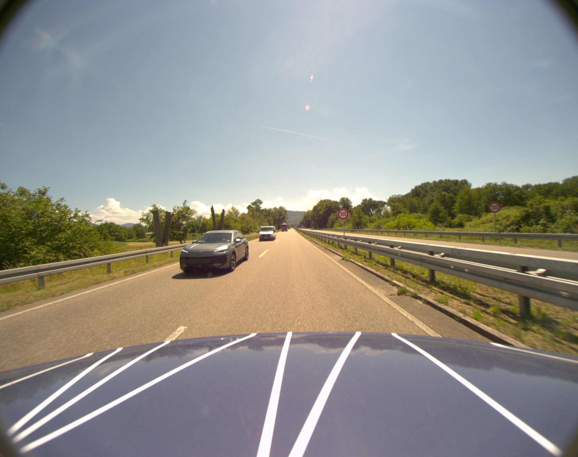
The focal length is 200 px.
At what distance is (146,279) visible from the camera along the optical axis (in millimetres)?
7168

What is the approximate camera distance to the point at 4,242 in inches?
292

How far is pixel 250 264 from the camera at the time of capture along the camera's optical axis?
972cm

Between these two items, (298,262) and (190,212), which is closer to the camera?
(298,262)

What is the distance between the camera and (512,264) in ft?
24.4

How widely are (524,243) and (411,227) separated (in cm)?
1584

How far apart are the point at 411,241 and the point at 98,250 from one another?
24.2m

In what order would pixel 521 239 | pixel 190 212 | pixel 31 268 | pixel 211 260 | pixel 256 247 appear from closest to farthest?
pixel 211 260 < pixel 31 268 < pixel 521 239 < pixel 256 247 < pixel 190 212

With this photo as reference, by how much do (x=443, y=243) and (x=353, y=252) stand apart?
9.01 meters

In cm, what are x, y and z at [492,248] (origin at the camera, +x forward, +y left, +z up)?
(1168, -1163, -105)

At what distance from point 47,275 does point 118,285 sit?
159 centimetres

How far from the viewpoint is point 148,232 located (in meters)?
38.1

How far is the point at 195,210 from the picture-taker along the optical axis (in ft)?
135

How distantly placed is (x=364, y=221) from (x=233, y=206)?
39031 millimetres

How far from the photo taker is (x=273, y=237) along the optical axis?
26793 millimetres

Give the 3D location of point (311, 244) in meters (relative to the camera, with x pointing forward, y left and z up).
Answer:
(19.90, -2.07, -1.33)

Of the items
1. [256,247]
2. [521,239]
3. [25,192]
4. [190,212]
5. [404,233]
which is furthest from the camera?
[190,212]

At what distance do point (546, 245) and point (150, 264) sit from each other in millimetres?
22082

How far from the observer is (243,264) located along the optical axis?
9.69 metres

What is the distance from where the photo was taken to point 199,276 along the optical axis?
24.6ft

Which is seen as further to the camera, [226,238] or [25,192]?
[25,192]

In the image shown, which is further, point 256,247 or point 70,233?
point 256,247

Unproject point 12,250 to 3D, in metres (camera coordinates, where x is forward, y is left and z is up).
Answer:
(7.81, 10.68, -0.74)
